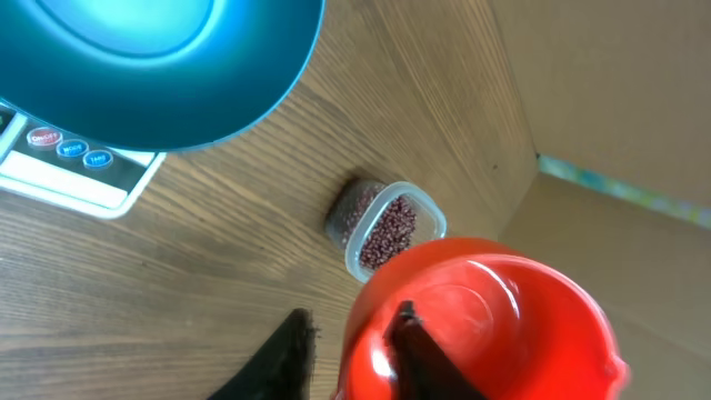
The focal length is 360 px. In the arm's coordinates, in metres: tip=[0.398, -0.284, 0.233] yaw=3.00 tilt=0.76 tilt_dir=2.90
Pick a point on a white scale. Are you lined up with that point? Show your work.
White scale: at (74, 173)
Where the gripper would land if it went straight down: (117, 120)
Offset right in the image ≈ -0.034 m
Offset up in the image ≈ -0.024 m
Image right, in the arm's axes = (cos(yaw), sin(yaw)) = (cos(3.00), sin(3.00)) = (-0.990, 0.141)
Image up, in the arm's axes = (-sin(yaw), cos(yaw)) = (-0.141, -0.990)
Move = offset right × image right + offset up × image up = -0.034 × (-0.990, 0.141) + (-0.024) × (-0.141, -0.990) = (0.037, 0.019) m
Goal = tip + move = (0.398, -0.284) + (0.037, 0.019) = (0.435, -0.265) m
Length of the move = √(0.037² + 0.019²) = 0.042 m
Lined up (within 0.02 m)? 0.042 ≥ 0.02, so no
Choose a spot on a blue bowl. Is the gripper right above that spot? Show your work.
Blue bowl: at (153, 76)
Where the gripper would land if it went straight down: (117, 120)
Offset right in the image ≈ 0.019 m
Offset up in the image ≈ 0.033 m
Image right, in the arm's axes = (cos(yaw), sin(yaw)) = (cos(3.00), sin(3.00)) = (-0.990, 0.141)
Image up, in the arm's axes = (-sin(yaw), cos(yaw)) = (-0.141, -0.990)
Move = offset right × image right + offset up × image up = 0.019 × (-0.990, 0.141) + 0.033 × (-0.141, -0.990) = (-0.023, -0.030) m
Goal = tip + move = (0.398, -0.284) + (-0.023, -0.030) = (0.375, -0.314) m
Length of the move = √((-0.023)² + (-0.030)²) = 0.038 m
Lined up (within 0.02 m)? 0.038 ≥ 0.02, so no
